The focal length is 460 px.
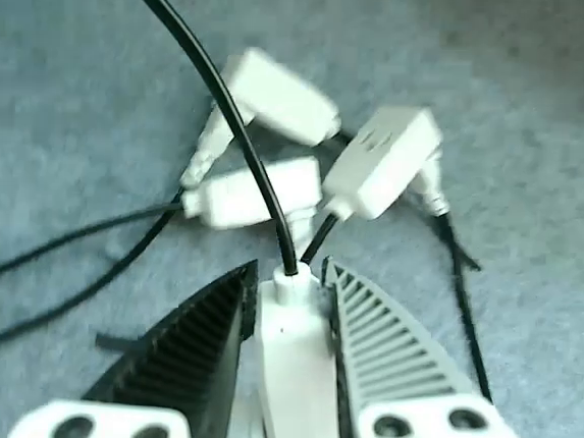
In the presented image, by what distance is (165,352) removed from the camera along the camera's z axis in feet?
0.306

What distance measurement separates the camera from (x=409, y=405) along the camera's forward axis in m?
0.077

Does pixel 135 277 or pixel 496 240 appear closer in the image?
pixel 135 277

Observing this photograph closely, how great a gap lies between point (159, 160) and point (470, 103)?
174 millimetres

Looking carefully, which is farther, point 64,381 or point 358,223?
point 358,223

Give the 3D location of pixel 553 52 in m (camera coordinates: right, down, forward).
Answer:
(0.160, -0.102, 0.280)

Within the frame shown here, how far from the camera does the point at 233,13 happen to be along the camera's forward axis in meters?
0.204

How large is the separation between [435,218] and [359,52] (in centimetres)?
9.8

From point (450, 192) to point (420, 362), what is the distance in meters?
0.184

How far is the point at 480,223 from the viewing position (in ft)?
0.875

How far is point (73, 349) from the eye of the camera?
188 mm

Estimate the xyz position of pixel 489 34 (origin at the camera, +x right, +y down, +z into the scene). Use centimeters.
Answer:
(11.2, -10.5, 26.0)

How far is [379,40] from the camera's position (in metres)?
0.233

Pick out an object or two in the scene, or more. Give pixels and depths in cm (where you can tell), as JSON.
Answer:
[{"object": "white plug", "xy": [293, 352]}, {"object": "slotted socket", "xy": [383, 159], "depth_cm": 18.3}, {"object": "black cord", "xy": [211, 78]}]

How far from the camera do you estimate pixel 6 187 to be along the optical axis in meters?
0.175

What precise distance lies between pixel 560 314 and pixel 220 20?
0.267 m

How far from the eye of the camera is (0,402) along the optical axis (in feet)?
0.587

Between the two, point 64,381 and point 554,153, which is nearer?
point 64,381
